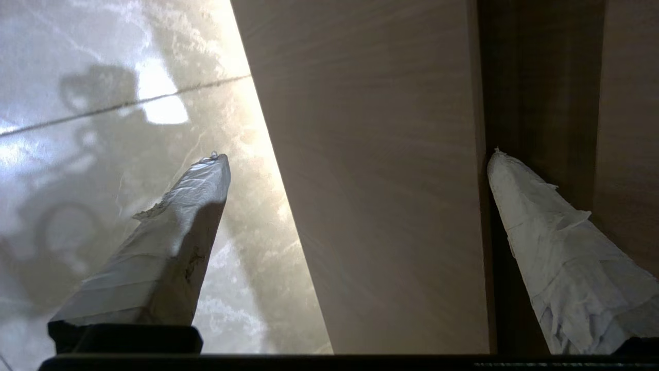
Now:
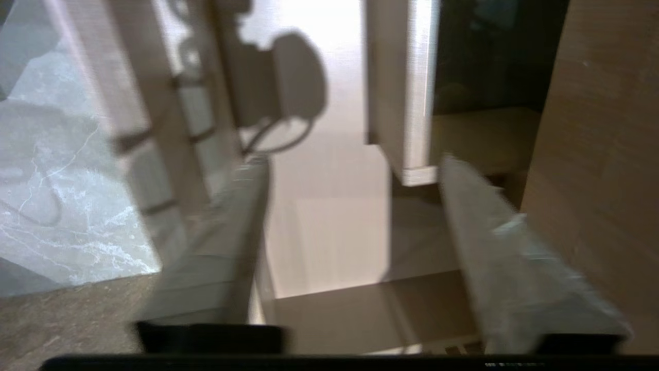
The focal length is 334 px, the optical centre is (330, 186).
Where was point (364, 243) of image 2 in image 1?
out of view
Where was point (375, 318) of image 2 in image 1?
out of view
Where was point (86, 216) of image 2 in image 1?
out of view
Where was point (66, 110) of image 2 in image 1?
out of view
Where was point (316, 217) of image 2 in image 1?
out of view
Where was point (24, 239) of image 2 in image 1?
out of view
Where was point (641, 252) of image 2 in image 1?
out of view
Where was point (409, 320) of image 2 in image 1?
out of view
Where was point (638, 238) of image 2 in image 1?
out of view
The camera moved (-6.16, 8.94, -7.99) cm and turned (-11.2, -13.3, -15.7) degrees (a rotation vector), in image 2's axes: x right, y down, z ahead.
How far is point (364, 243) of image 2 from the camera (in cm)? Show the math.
Same point in image 1: out of view, so can't triangulate
Depth by eye ≈ 51.3 cm
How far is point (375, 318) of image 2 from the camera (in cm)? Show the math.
Same point in image 1: out of view, so can't triangulate
Depth by eye ≈ 49.6 cm
